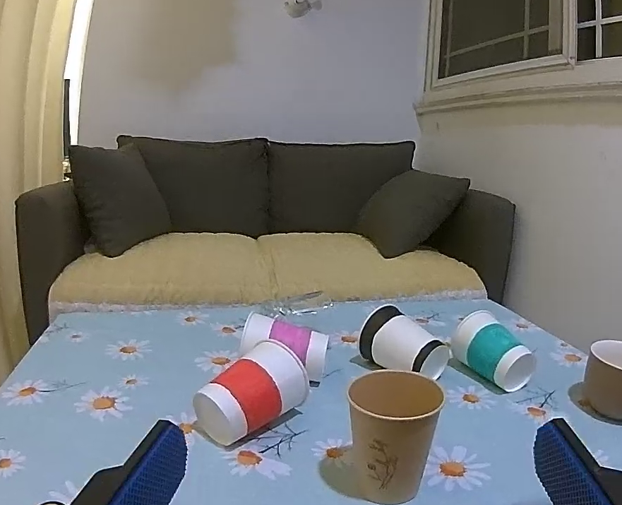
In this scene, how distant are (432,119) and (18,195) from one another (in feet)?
5.13

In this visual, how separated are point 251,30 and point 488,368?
1.58 meters

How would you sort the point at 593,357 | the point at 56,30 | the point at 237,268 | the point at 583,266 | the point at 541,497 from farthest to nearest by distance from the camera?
1. the point at 56,30
2. the point at 237,268
3. the point at 583,266
4. the point at 593,357
5. the point at 541,497

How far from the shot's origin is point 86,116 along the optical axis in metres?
1.54

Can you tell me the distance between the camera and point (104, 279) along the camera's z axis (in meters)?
0.98

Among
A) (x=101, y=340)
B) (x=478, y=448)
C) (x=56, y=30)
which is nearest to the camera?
(x=478, y=448)

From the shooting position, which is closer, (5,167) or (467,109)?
(5,167)

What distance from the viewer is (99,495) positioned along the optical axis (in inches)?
2.98

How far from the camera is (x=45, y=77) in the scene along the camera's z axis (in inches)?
53.64

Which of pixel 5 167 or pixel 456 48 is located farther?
pixel 456 48

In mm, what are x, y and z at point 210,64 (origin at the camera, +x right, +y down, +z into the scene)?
(-410, -743, 1583)

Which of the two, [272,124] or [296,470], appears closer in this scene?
[296,470]

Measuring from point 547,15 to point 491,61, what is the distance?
30.9 cm

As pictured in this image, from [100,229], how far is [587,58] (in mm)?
1373

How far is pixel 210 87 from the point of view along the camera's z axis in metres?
1.60

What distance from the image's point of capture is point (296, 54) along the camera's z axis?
5.345 feet

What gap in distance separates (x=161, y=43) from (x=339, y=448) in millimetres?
1671

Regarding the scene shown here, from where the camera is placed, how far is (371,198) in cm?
151.5

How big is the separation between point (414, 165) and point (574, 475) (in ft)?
6.00

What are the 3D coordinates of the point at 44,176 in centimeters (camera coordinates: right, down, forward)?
(-107.4, -32.8, 149.8)

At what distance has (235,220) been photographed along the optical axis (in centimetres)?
150.9

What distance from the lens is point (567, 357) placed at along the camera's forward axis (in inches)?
21.52

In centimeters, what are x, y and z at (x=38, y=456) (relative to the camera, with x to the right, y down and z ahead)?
(-25.4, 17.1, 30.6)
